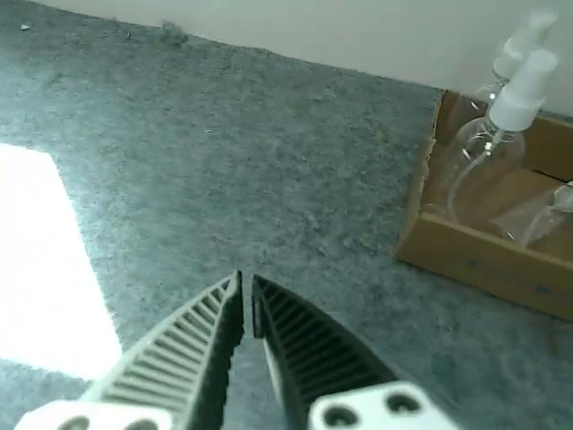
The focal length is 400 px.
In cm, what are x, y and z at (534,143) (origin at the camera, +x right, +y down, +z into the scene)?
(22.5, -7.0, 36.6)

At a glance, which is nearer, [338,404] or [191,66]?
[338,404]

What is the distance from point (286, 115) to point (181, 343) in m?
0.319

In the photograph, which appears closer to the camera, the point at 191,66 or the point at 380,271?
the point at 380,271

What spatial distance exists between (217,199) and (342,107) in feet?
0.532

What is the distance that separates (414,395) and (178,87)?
385 mm

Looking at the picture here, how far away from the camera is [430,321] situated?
0.276m

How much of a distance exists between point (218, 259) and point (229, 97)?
178 mm

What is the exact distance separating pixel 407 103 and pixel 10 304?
37.8 centimetres

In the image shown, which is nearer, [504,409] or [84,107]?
[504,409]

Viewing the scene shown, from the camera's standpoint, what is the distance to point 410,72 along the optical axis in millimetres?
462

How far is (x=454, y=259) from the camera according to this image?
281 millimetres

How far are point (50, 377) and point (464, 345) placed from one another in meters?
0.258

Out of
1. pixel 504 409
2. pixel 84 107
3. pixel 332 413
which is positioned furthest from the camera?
pixel 84 107

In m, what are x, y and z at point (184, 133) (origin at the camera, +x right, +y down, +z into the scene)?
(-0.091, -0.079, 0.365)

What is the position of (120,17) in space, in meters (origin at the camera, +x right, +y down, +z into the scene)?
(-0.198, -0.243, 0.485)

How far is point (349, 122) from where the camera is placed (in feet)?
1.268

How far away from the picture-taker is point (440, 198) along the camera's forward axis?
1.113ft

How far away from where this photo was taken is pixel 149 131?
0.367m

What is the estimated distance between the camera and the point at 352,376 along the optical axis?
0.273 feet

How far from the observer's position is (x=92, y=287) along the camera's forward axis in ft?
0.911

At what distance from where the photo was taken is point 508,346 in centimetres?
26.9

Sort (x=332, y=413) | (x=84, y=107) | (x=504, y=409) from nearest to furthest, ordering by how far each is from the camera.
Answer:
1. (x=332, y=413)
2. (x=504, y=409)
3. (x=84, y=107)
